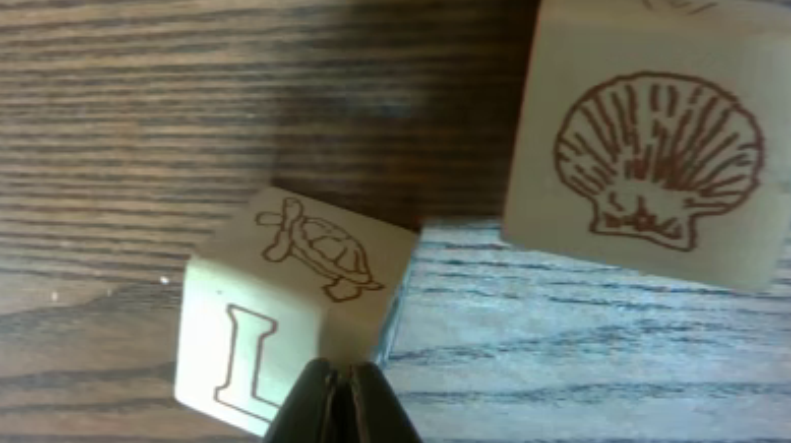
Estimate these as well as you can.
Operator: check: width of the brown shell drawing at pixel (659, 149) < 5 centimetres? Reply YES or NO.
Robot: YES
